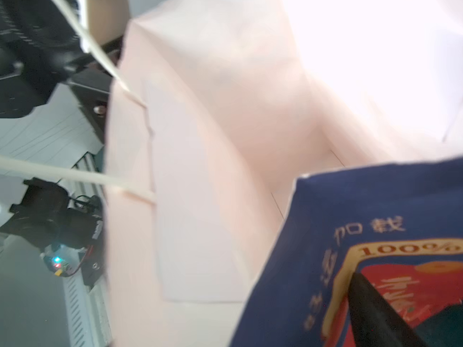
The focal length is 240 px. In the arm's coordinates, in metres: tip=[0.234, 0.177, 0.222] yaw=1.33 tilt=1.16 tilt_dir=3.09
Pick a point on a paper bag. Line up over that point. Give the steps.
Paper bag: at (292, 72)
Going straight down, the gripper lands at: (344, 328)
Offset right in the image ~ 0.014 m (measured parallel to the ground, though from here the point appears left of the landing spot)
Offset up in the image ~ 0.172 m
Image right, in the arm's axes = (cos(yaw), sin(yaw)) = (cos(1.33), sin(1.33)) = (0.238, 0.971)
Image up, in the arm's axes = (-sin(yaw), cos(yaw)) = (-0.971, 0.238)
Move = offset right * image right + offset up * image up = 0.014 * (0.238, 0.971) + 0.172 * (-0.971, 0.238) = (-0.164, 0.055) m
Goal = tip + move = (0.234, 0.177) + (-0.164, 0.055) = (0.070, 0.232) m
Length of the move = sqrt((-0.164)**2 + 0.055**2) = 0.173 m
Lined up before moving (within 0.02 m)? 0.173 >= 0.02, so no
